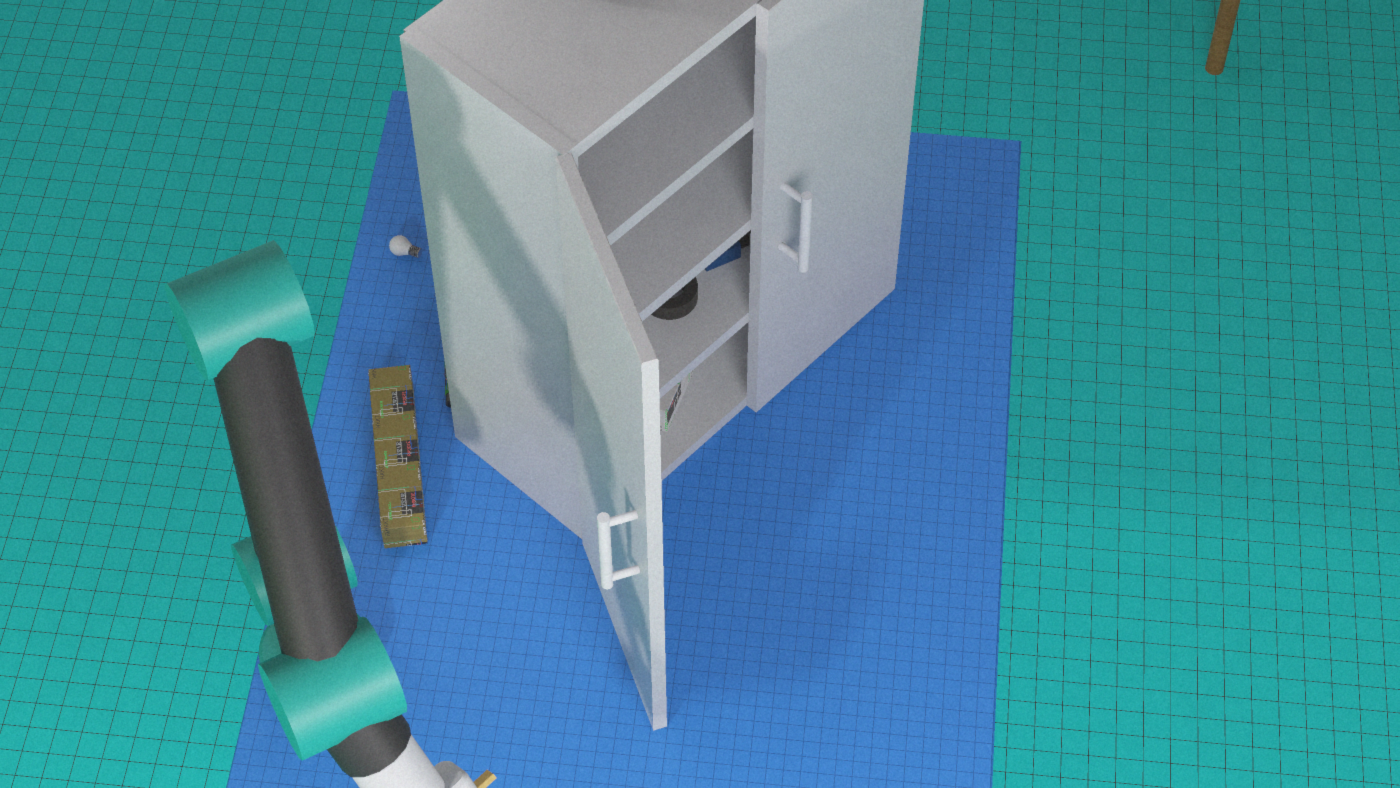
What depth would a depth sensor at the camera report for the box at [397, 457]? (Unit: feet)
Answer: ~8.6 feet
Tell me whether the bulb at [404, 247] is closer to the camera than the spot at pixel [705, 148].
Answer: No
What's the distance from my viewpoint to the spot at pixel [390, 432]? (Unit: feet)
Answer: ~8.7 feet
